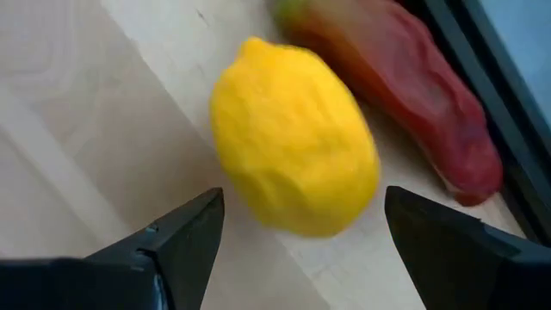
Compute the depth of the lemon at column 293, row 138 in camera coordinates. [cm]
7.6 centimeters.
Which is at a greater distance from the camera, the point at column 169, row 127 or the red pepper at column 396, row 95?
The point at column 169, row 127.
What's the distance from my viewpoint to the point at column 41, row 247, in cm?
10.9 centimeters.
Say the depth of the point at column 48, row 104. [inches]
4.1 inches.
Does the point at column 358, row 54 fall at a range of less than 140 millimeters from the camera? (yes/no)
Yes.
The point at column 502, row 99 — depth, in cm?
10.7 centimeters.
